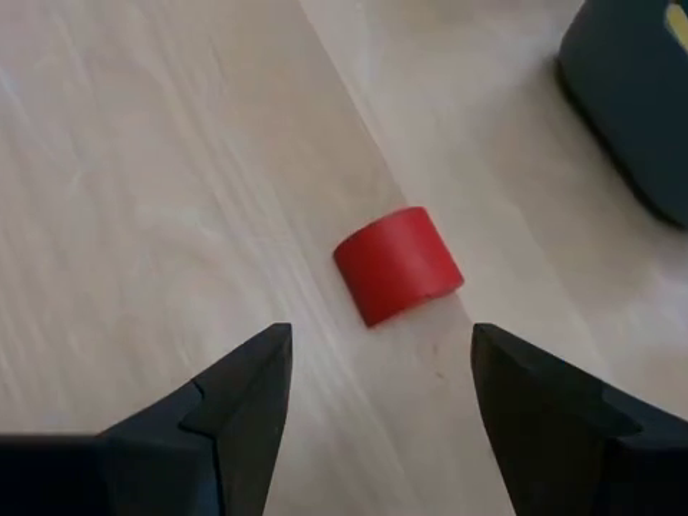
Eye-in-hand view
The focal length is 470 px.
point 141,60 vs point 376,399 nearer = point 376,399
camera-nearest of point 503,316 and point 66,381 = point 66,381
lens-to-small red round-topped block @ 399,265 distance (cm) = 14.7
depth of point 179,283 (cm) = 14.5
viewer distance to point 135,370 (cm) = 13.2
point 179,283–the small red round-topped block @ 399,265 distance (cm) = 6.9
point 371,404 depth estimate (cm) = 14.7
